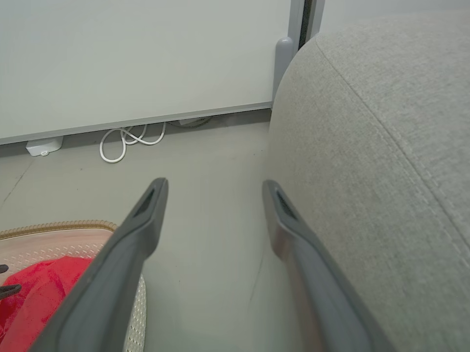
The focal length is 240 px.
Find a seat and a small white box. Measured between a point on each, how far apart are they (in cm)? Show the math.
Seat: pixel (395, 146), depth: about 14.9 cm
Small white box: pixel (43, 146), depth: about 71.5 cm
Difference in the image plane: about 63.9 cm
Depth difference = 71.5 - 14.9 = 56.6 cm
Straight-line distance = sqrt(difference in the image plane^2 + depth difference^2) = sqrt(63.9^2 + 56.6^2) = 85.4 cm
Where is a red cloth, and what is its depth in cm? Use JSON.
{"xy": [33, 293], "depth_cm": 32.9}
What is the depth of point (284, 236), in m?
0.076
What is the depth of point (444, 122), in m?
0.138
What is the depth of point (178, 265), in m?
0.460
